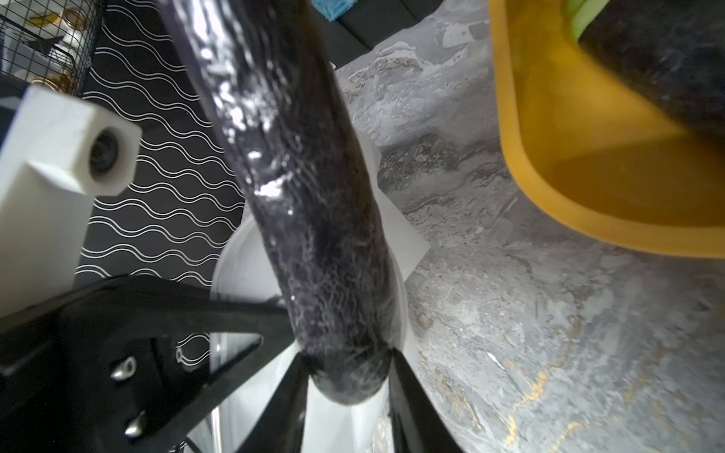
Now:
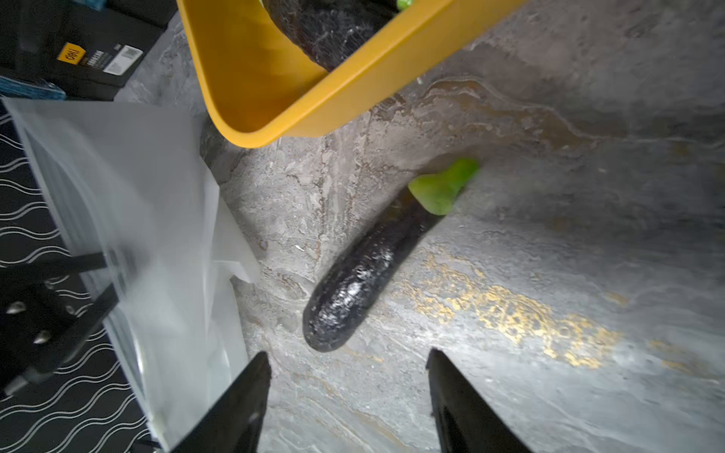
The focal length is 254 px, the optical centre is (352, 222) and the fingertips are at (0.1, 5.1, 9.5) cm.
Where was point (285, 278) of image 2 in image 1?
[449, 385]
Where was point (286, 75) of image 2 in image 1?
[567, 132]
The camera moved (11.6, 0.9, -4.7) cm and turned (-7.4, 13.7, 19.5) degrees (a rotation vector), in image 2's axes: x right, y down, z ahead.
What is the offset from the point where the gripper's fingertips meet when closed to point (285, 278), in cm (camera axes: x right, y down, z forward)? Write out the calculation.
Same point in image 1: (449, 385)
Lens distortion: small
With the camera's turn undone = (449, 385) rotated by (7.4, -13.7, -19.5) degrees = (418, 307)
Disparity in x = 418 - 285 = 133 px
Pixels from centre = 418 - 352 = 66 px
Depth = (focal length × move right - pixels from centre × move ahead) / disparity = (254 × 11.6 - 66 × (-4.7)) / 133 = (2946.4 - (-310.2)) / 133 = 3256.6 / 133 = 24.5 cm
Right of the camera ≈ -6.4 cm
Down from the camera ≈ 5.1 cm
From the fingertips = (right, down, depth) - fingertips = (-6.4, 5.1, 24.5) - (0.1, 5.1, 9.5) = (-6.5, 0.0, 15.0) cm
Between the fingers? no
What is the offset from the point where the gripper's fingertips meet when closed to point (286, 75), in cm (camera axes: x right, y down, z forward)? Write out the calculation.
Same point in image 1: (567, 132)
Lens distortion: small
With the camera's turn undone = (567, 132) rotated by (7.4, -13.7, -19.5) degrees = (448, 56)
Disparity in x = 448 - 286 = 162 px
Pixels from centre = 448 - 352 = 96 px
Depth = (focal length × move right - pixels from centre × move ahead) / disparity = (254 × 11.6 - 96 × (-4.7)) / 162 = (2946.4 - (-451.2)) / 162 = 3397.6 / 162 = 21.0 cm
Right of the camera ≈ -5.4 cm
Down from the camera ≈ -11.3 cm
From the fingertips = (right, down, depth) - fingertips = (-5.4, -11.3, 21.0) - (0.1, 5.1, 9.5) = (-5.5, -16.4, 11.5) cm
Between the fingers? no
